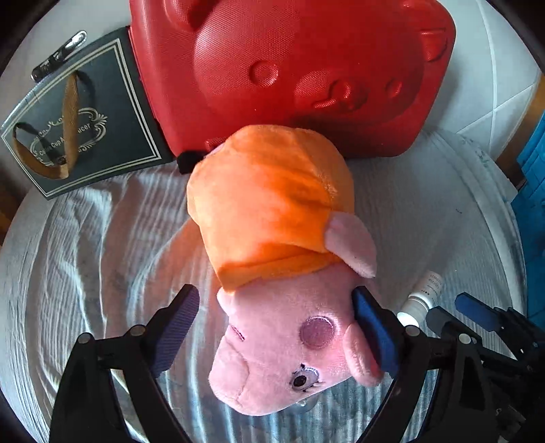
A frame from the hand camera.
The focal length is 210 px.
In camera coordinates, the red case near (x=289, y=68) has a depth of 4.1 in.
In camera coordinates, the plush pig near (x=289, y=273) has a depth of 3.9 in.
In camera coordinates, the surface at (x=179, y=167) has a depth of 7.3 in.
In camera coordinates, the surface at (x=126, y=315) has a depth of 5.5 in.
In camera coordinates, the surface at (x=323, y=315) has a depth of 3.4 in.
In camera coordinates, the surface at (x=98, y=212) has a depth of 7.4 in.
